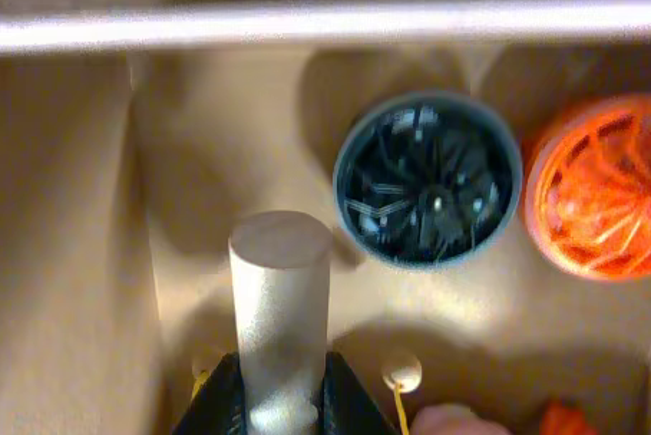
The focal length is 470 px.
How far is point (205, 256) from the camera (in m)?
0.174
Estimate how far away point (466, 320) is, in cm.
17.1
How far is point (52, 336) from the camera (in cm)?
11.2
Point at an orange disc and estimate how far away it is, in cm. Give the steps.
Position in the image: (633, 161)
Endpoints: (614, 97), (643, 274)
Apparent size = √((643 - 614)² + (274 - 97)²) = 179 px
True size ≈ 5.3 cm
Depth = focal length · true size / apparent size = 470 · 5.3 / 179 = 13.9 cm
